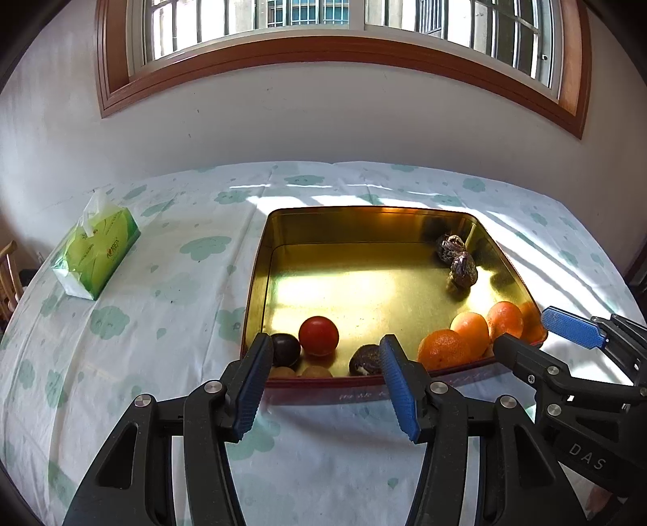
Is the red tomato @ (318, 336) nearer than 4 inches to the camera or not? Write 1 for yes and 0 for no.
0
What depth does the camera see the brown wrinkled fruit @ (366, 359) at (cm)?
17 centimeters
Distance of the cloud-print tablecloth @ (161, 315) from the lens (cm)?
21 centimeters
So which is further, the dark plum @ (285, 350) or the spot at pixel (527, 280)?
The spot at pixel (527, 280)
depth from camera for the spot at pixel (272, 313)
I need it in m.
0.22 meters
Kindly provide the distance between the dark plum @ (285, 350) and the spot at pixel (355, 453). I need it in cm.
9 centimeters
